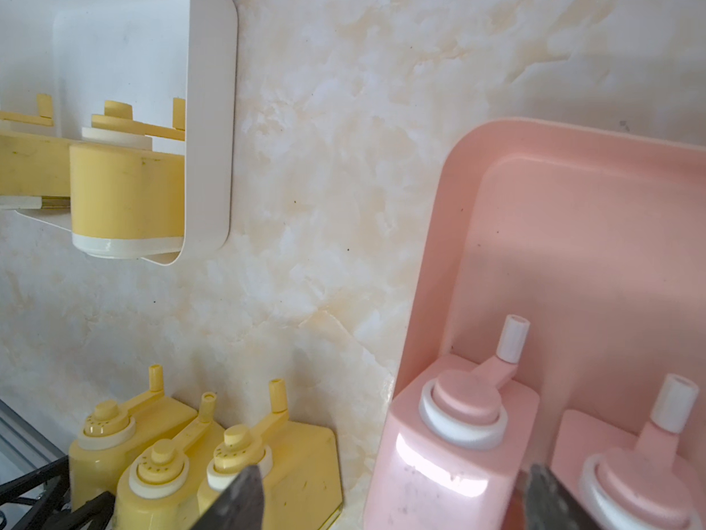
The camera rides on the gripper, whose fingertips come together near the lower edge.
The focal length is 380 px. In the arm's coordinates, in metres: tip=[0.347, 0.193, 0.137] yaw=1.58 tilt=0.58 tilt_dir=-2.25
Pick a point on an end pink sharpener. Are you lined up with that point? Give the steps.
End pink sharpener: pixel (461, 418)
Spot straight below the gripper: (462, 404)
Error right in the picture ≈ 0.000 m
Error up in the picture ≈ -0.005 m
Picture right, in the arm's axes = (cos(yaw), sin(yaw)) = (cos(1.58), sin(1.58)) = (-0.009, 1.000)
Picture up, in the arm's axes = (-sin(yaw), cos(yaw)) = (-1.000, -0.009)
Move = error right * picture right + error up * picture up = 0.000 * (-0.009, 1.000) + (-0.005) * (-1.000, -0.009) = (0.005, 0.000) m
New position = tip + move = (0.347, 0.193) + (0.005, 0.000) = (0.352, 0.193) m
Distance to move = sqrt(0.005^2 + 0.000^2) = 0.005 m
Lined up (within 0.02 m)? 0.005 < 0.02, so yes
